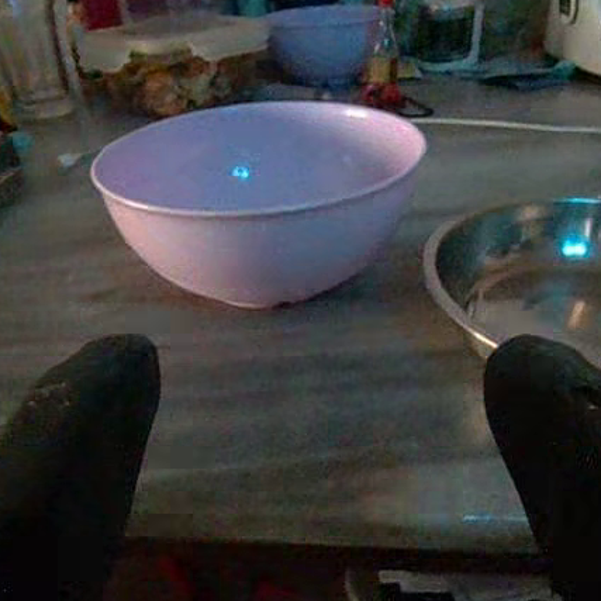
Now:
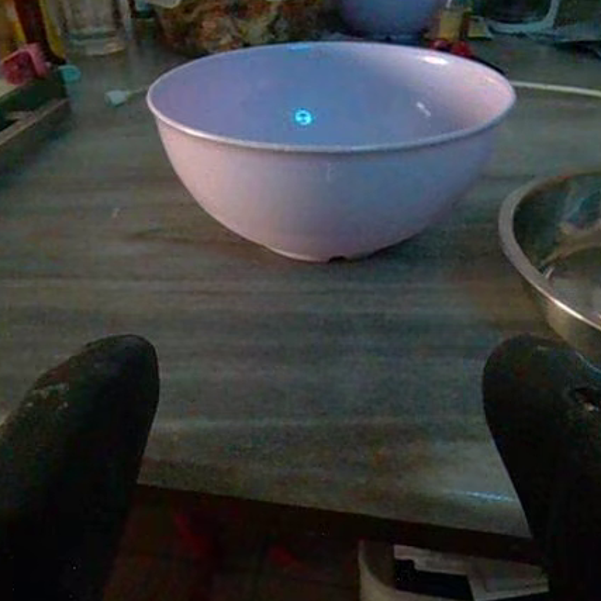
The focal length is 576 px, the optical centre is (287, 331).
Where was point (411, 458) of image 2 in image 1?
[356, 487]
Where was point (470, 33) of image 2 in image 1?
[400, 74]
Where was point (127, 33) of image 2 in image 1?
[76, 94]
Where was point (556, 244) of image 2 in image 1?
[476, 276]
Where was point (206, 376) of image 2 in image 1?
[165, 428]
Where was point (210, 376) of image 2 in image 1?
[168, 427]
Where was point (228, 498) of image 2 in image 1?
[192, 541]
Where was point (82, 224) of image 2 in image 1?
[40, 290]
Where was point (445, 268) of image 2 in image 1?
[382, 304]
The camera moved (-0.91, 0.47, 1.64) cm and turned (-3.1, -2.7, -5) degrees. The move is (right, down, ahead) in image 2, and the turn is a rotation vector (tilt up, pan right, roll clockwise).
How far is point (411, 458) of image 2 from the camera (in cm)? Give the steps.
In image 1: (356, 487)
Lens distortion: small
With the camera's turn undone = (356, 487) rotated by (3.1, 2.7, 5) degrees = (370, 461)
Parallax in x = 370 - 411 = -41 px
Pixels from centre = 370 - 287 = 83 px
Depth = (focal length × move right - pixels from centre × move ahead) / parallax = (576 × (-0.91) - 83 × 1.64) / (-41) = (-524.16 - 136.12) / (-41) = -660.28 / (-41) = 16.1 cm
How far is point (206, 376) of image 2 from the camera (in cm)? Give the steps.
In image 1: (165, 428)
Lens distortion: small
With the camera's turn undone = (165, 428) rotated by (3.1, 2.7, 5) degrees = (187, 386)
Parallax in x = 187 - 206 = -19 px
Pixels from centre = 187 - 287 = -100 px
Depth = (focal length × move right - pixels from centre × move ahead) / parallax = (576 × (-0.91) - (-100) × 1.64) / (-19) = (-524.16 - (-164)) / (-19) = -360.16 / (-19) = 19.0 cm
